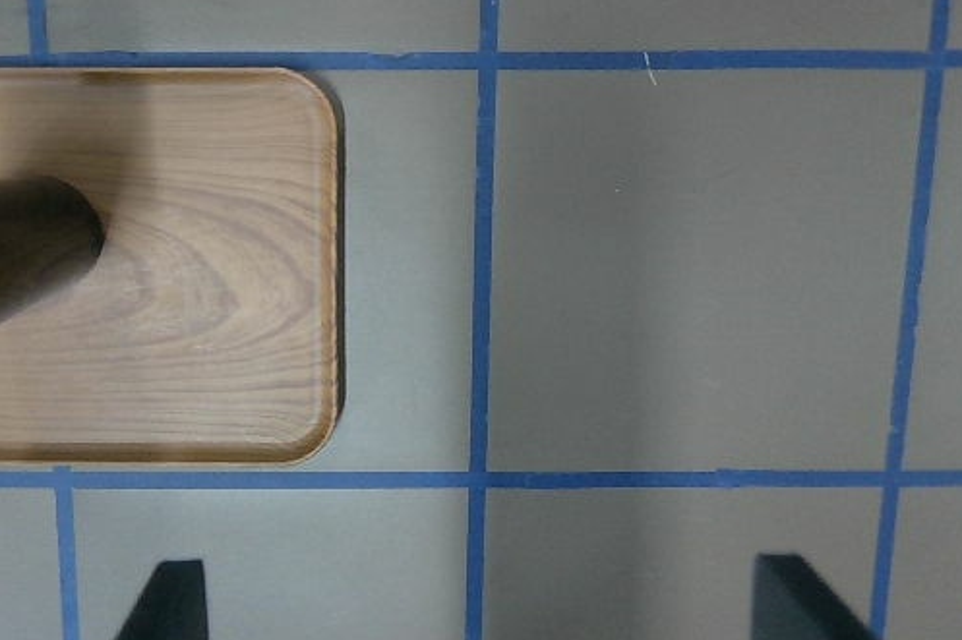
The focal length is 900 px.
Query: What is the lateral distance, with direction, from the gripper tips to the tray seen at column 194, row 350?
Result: left: 13.3 centimeters
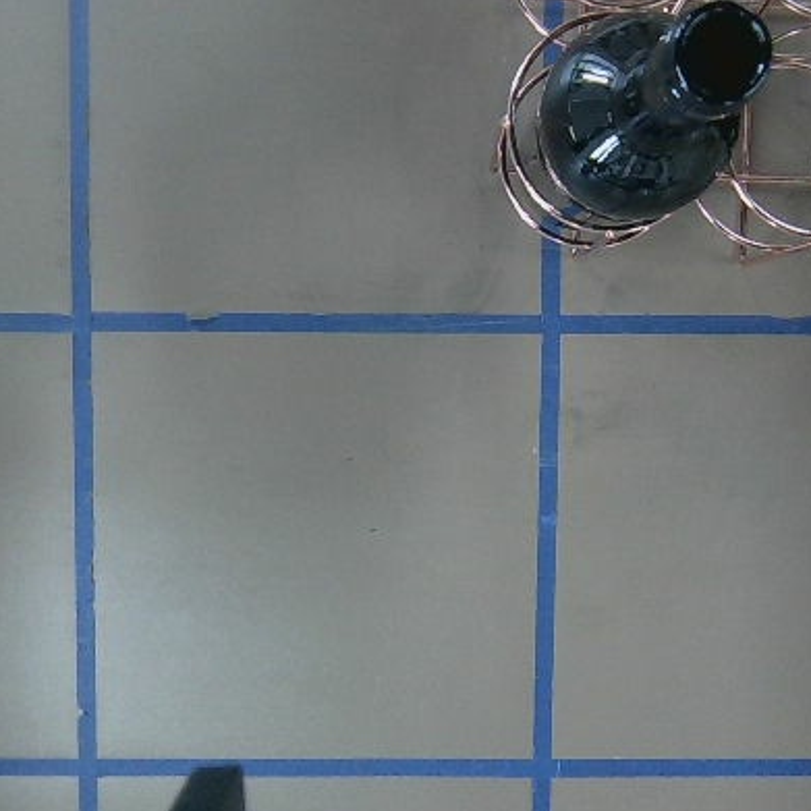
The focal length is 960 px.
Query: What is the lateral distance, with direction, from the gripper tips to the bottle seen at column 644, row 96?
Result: right: 4.3 centimeters
